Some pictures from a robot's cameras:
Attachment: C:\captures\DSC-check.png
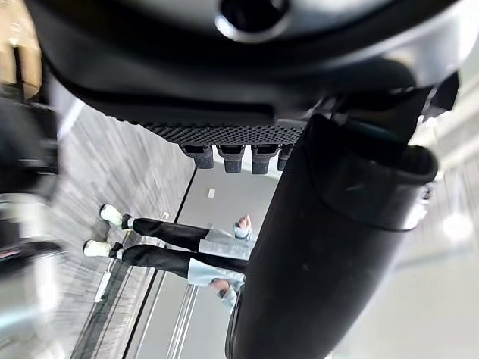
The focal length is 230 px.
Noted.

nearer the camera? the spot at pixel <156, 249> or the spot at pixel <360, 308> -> The spot at pixel <360, 308>.
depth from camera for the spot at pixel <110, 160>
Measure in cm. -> ~136.0 centimeters.
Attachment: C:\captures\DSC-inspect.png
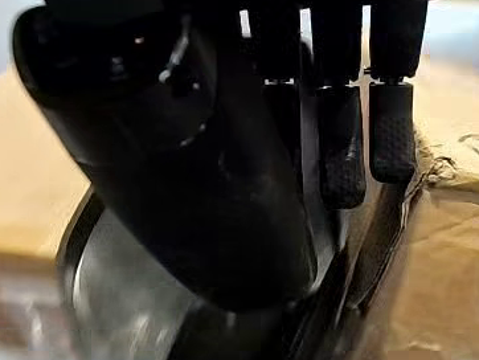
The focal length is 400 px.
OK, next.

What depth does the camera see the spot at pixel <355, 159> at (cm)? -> ~10.8 centimeters.
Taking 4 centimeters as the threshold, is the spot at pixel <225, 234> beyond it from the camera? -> Yes.
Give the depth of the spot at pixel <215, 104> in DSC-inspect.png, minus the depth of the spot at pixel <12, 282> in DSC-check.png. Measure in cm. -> -13.3 centimeters.
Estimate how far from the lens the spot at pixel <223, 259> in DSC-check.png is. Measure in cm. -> ~133.8 centimeters.
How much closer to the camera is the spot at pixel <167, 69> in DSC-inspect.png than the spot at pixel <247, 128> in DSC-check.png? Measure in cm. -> 2.6 centimeters.
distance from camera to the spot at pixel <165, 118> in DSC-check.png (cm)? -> ~7.3 centimeters.
